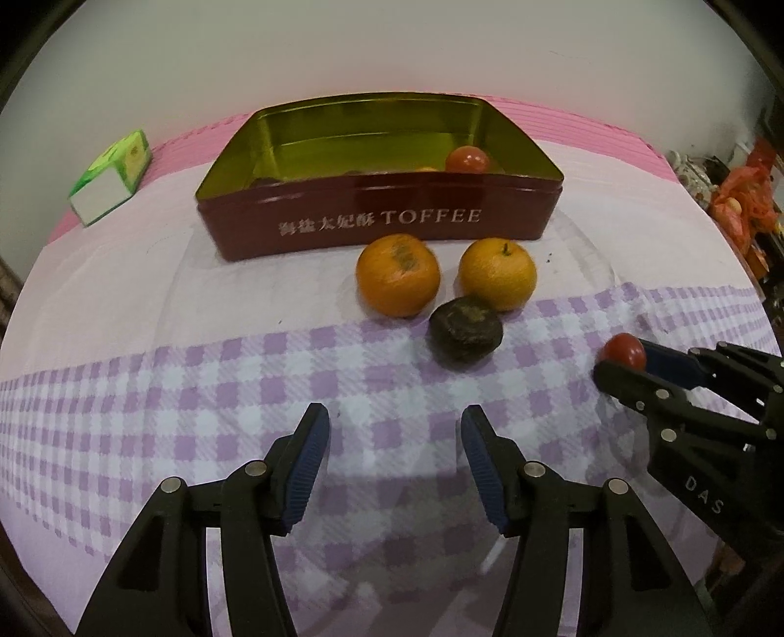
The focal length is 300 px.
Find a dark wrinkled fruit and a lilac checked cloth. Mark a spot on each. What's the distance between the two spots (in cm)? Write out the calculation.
Dark wrinkled fruit: at (466, 330), depth ~ 12.8 cm
Lilac checked cloth: at (196, 392), depth ~ 13.3 cm
Difference across the image ~ 14.0 cm
Depth difference = 13.3 - 12.8 = 0.5 cm
Total distance = sqrt(difference across the image**2 + depth difference**2) = sqrt(14.0**2 + 0.5**2) = 14.0 cm
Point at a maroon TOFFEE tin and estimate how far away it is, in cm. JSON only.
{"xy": [378, 226], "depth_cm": 17.4}
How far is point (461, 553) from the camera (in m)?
0.102
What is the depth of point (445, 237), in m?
0.188
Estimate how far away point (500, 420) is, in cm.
13.2
